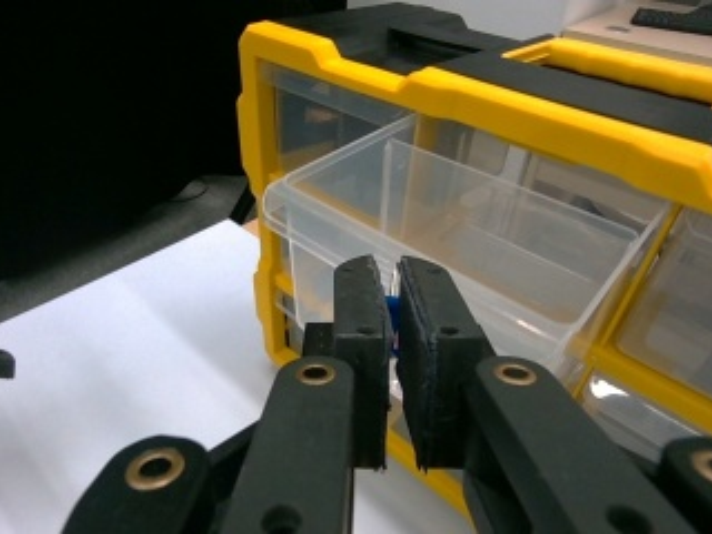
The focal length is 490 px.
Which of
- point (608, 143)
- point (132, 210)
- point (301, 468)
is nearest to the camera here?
point (301, 468)

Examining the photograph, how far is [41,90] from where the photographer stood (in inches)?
47.24

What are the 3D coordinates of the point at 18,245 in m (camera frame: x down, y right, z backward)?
(-0.061, -0.969, -1.361)

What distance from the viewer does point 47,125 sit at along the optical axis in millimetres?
1254

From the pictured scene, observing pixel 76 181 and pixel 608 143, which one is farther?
pixel 76 181

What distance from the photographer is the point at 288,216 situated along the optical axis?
6.93 inches

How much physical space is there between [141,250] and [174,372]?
1274 mm

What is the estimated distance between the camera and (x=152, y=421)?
428 mm

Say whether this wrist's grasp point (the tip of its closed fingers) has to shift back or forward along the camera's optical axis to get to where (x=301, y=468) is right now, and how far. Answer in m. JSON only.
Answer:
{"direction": "back", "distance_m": 0.060}

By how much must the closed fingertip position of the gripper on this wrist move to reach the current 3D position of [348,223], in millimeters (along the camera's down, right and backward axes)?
(-21, -9, -51)

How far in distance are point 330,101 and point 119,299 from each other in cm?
40.2

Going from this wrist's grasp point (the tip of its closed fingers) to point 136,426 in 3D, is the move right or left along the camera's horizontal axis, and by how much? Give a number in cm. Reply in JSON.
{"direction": "left", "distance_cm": 20.1}

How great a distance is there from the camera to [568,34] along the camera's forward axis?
1.239m

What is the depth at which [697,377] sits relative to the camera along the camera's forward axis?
0.208 metres

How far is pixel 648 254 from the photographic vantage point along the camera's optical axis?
0.196m

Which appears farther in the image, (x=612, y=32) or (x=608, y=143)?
(x=612, y=32)

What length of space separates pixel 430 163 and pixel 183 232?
1.630m

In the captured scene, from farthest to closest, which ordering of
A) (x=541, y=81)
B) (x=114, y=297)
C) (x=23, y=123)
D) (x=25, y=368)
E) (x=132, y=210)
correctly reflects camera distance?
(x=132, y=210)
(x=23, y=123)
(x=114, y=297)
(x=25, y=368)
(x=541, y=81)

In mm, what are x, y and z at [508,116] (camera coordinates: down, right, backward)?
(-64, 65, -207)

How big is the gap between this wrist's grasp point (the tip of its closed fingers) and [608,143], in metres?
0.127

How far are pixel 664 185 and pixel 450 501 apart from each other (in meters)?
0.287

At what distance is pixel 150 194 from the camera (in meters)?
1.633

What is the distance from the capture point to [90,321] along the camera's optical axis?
20.45 inches

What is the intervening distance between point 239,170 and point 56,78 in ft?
2.426

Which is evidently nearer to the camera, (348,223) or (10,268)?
(348,223)

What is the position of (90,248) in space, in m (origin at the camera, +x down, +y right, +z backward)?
(-0.064, -0.895, -1.603)

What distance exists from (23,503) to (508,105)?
1.436 ft
